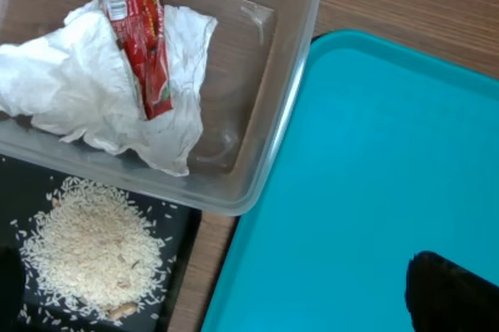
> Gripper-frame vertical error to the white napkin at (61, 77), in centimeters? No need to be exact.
For the arm to point straight at the white napkin at (61, 77), its up/down shift in the tool frame is 4 centimeters down.
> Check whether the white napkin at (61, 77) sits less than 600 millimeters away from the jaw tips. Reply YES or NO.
YES
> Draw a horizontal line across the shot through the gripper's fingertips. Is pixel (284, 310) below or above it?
In the shot, pixel (284, 310) is below the gripper's fingertips.
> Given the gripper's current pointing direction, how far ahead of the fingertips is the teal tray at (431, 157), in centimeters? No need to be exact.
Ignoring sideways offset, the teal tray at (431, 157) is ahead of the fingertips along the gripper's pointing direction by 25 centimeters.
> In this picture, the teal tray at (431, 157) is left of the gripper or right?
To bring the tool in line with the teal tray at (431, 157), nudge it right.
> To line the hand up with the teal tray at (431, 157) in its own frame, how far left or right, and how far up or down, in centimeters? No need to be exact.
The sideways and vertical offset from the gripper's axis to the teal tray at (431, 157) is 20 centimeters right and 12 centimeters down.
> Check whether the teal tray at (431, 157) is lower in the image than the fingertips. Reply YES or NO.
NO.
